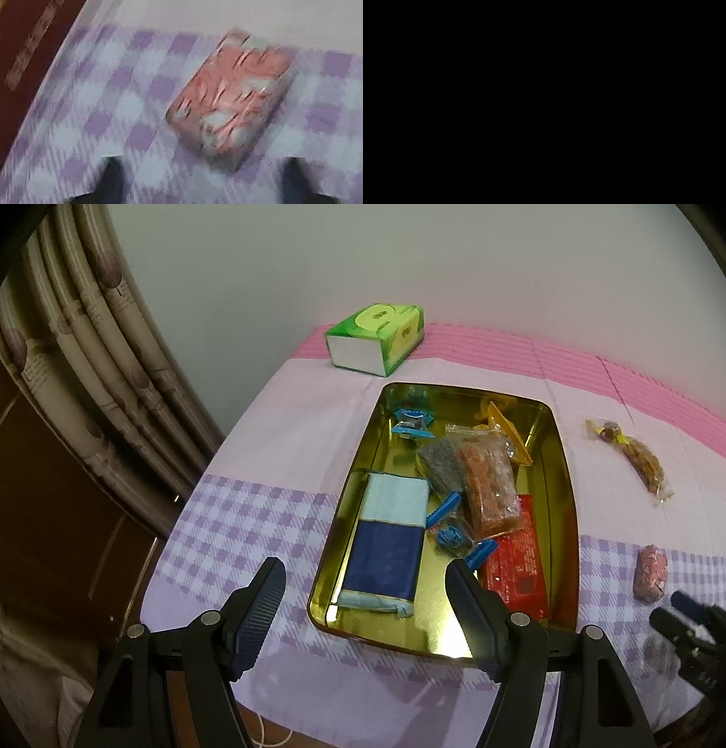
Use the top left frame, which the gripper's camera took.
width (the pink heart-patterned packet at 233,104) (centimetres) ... 3.5
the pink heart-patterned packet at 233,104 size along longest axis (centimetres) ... 5.0
